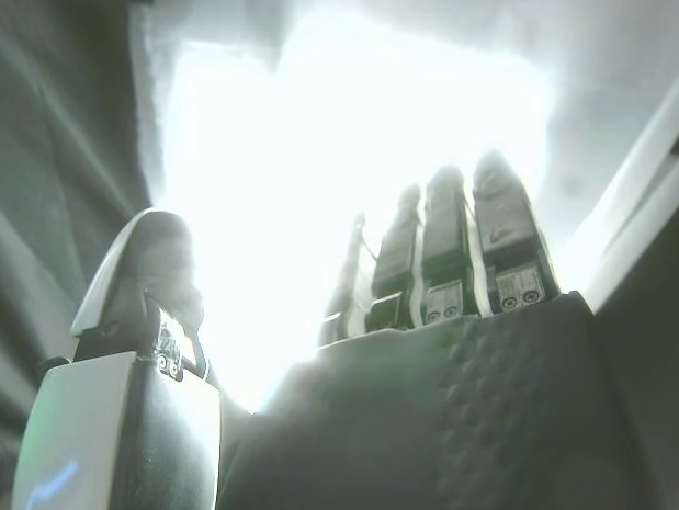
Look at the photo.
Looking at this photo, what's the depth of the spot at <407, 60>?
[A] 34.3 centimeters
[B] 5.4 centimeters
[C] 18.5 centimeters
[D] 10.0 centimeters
A
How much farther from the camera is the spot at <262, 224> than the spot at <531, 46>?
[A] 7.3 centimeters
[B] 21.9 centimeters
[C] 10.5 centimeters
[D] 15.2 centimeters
B
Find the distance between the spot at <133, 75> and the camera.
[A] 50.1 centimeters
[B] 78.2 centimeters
A
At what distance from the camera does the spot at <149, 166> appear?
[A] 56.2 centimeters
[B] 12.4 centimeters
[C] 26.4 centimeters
A
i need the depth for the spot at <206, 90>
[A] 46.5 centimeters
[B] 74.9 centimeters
A
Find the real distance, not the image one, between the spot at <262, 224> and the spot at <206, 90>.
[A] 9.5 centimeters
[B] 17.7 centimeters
B
